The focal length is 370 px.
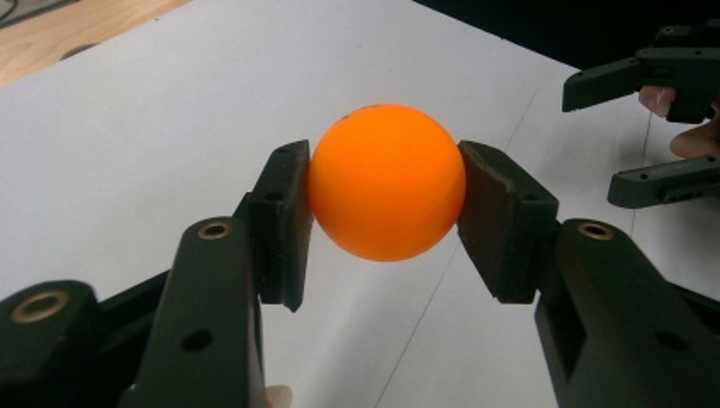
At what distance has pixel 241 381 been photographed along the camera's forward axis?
0.04m

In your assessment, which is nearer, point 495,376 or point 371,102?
point 495,376

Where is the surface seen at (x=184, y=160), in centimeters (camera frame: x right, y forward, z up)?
(-10.6, 22.1, 2.6)

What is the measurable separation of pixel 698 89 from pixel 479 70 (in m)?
0.15

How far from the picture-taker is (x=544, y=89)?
12.69 inches

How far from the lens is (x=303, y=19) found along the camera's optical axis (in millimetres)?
335

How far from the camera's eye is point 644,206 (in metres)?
0.18

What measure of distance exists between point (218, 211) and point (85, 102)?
0.415 feet

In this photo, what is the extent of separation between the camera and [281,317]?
0.18 meters

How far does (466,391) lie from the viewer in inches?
6.59

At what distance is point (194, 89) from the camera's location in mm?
259

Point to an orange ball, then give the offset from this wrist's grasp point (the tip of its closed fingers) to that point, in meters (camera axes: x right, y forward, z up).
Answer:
(386, 181), offset (0.002, -0.019, 0.001)

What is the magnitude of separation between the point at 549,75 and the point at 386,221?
1.058ft

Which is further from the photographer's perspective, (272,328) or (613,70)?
(613,70)

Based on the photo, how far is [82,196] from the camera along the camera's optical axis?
198 mm

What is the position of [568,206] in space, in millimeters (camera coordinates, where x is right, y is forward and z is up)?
(139, 244, -2)

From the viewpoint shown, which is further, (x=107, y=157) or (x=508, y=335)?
(x=107, y=157)
